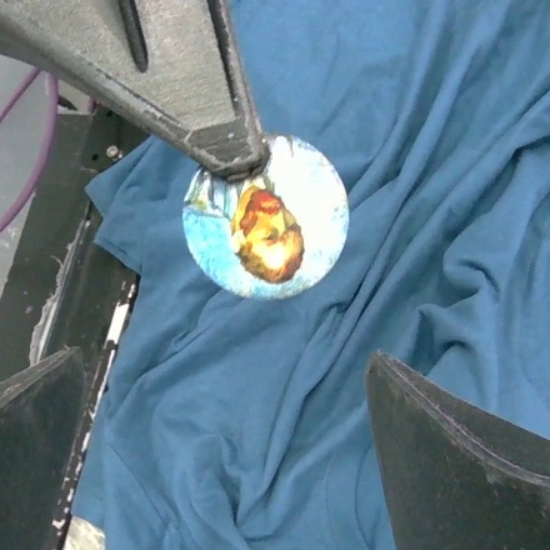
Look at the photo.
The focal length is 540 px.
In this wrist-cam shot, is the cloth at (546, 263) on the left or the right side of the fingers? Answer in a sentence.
To bring the tool in line with the cloth at (546, 263), nudge it right.
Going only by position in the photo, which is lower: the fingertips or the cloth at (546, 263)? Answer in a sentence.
The fingertips are lower in the photo.
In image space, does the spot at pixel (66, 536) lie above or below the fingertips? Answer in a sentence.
The spot at pixel (66, 536) appears below the fingertips in the picture.
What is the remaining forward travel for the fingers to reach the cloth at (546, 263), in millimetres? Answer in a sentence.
The gripper's remaining advance to be level with the cloth at (546, 263) is 156 millimetres.
